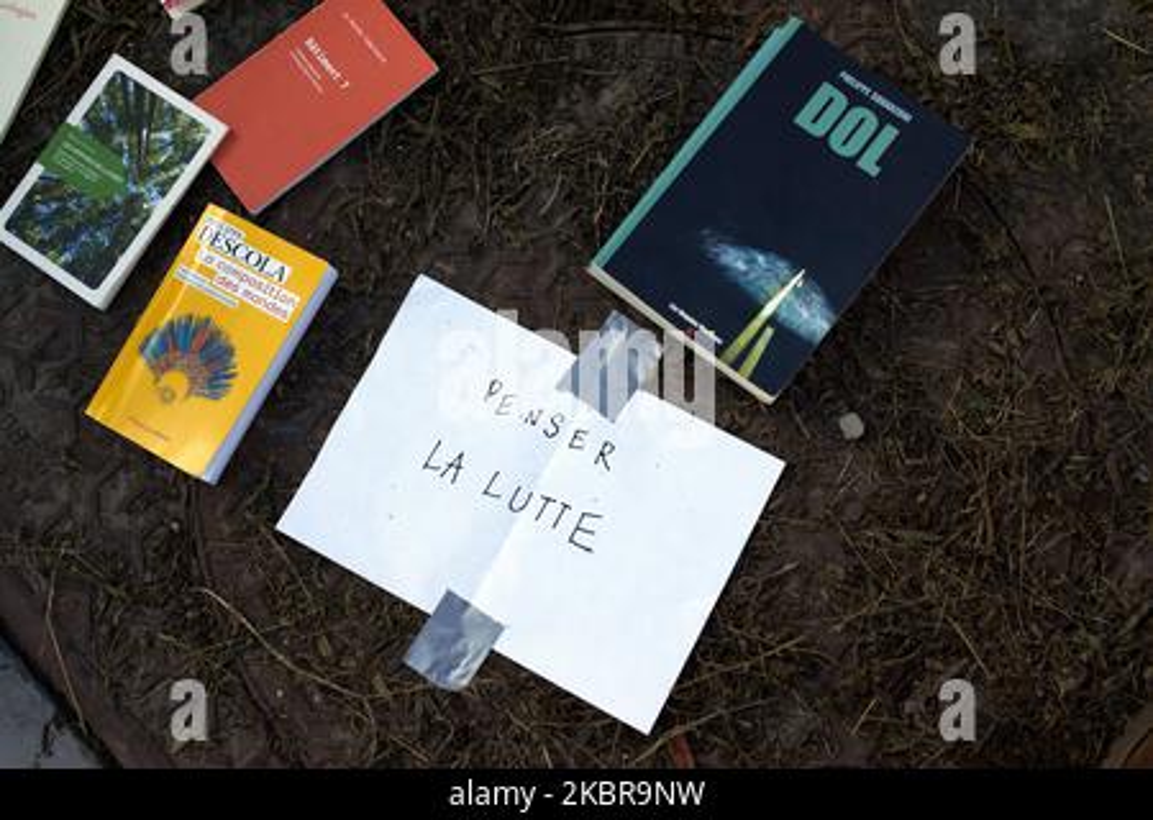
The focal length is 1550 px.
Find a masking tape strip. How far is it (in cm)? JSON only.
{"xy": [613, 367], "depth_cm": 112.5}
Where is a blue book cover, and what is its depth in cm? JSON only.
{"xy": [780, 208], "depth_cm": 110.6}
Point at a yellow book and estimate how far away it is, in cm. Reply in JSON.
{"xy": [211, 344], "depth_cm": 111.5}
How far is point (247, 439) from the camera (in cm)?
113.3
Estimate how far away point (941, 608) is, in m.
1.111
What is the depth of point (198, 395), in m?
1.112
